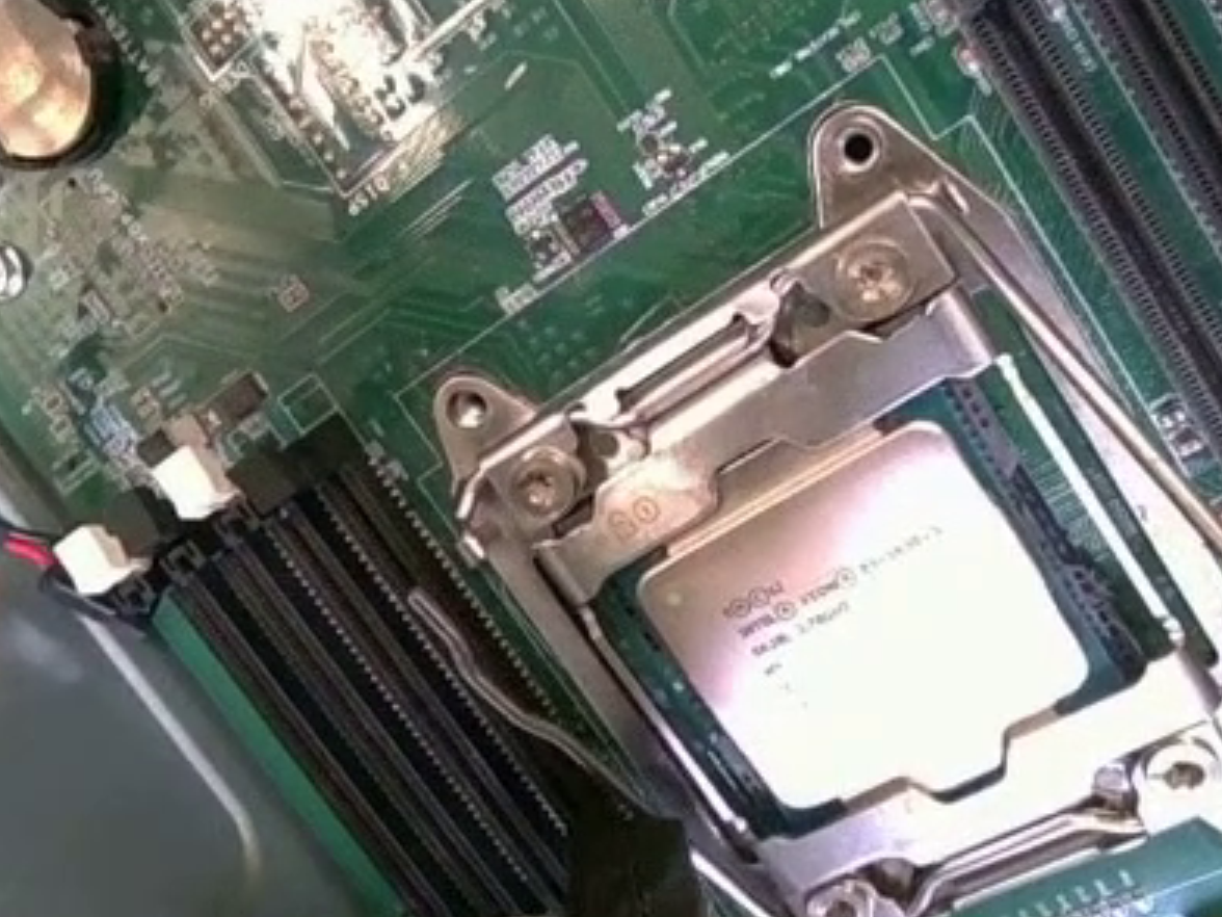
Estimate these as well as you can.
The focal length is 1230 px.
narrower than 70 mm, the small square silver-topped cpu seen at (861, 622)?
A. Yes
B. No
A.
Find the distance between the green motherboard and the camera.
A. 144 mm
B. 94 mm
A.
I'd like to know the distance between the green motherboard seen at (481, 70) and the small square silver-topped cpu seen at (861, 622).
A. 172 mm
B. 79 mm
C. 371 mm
B.
